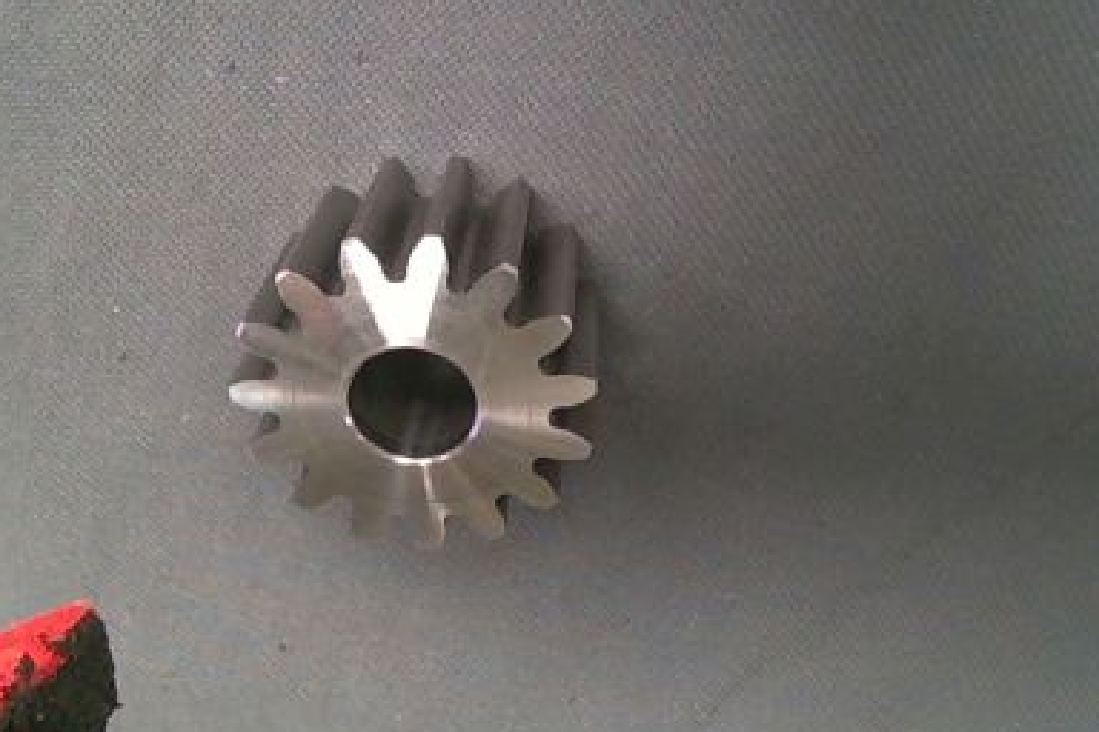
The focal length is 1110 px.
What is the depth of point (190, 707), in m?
0.188
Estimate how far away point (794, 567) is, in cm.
16.7
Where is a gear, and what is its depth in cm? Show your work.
Position in the image: (419, 330)
Endpoints: (241, 325), (593, 368)
Size in pixels = √((593 - 241)² + (368 - 325)²) = 355 px
Real size ≈ 3.9 cm
Depth = focal length · real size / size in pixels = 1110 · 3.9 / 355 = 12.2 cm
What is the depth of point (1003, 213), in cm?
13.7
